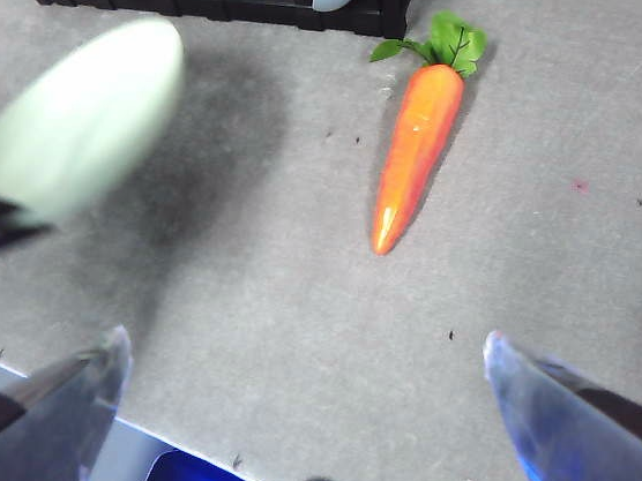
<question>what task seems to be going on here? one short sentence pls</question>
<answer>It looks like the gripper is being moved over a grey surface to handle items such as the toy carrot, though the exact goal isn't clear.</answer>
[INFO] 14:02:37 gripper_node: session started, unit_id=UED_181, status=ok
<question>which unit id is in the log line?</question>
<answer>Unit id UED_181</answer>
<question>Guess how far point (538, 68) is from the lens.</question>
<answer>About 39.1 cm from the camera.</answer>
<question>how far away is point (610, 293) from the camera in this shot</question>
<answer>It's roughly 32.6 cm from the lens.</answer>
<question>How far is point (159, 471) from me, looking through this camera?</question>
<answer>It's roughly 95.8 cm from the lens.</answer>
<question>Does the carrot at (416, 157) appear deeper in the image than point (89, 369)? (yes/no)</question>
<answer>yes</answer>
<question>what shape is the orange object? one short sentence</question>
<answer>It's a long cone that tapers to a rounded tip.</answer>
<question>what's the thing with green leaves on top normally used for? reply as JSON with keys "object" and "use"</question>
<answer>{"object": "carrot", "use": "eating or cooking, though this one looks like a toy or prop for pretend food"}</answer>
